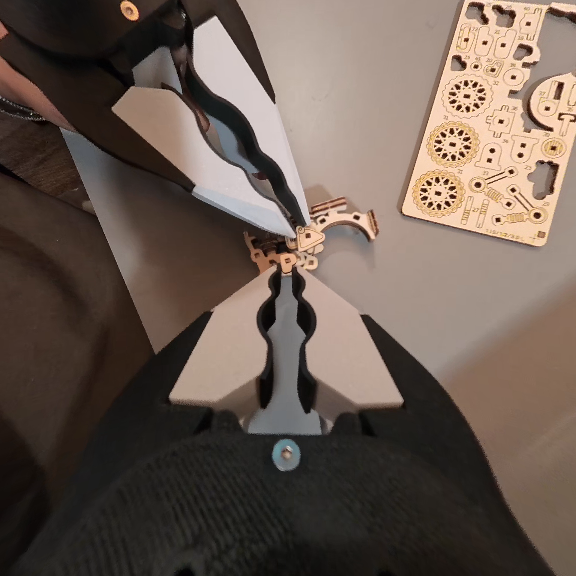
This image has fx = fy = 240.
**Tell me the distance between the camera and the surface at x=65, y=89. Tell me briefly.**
Depth: 9.1 cm.

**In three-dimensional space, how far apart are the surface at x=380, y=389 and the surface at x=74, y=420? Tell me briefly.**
Around 22.8 cm, point to point.

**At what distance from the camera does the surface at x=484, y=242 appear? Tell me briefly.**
The depth is 16.4 cm.

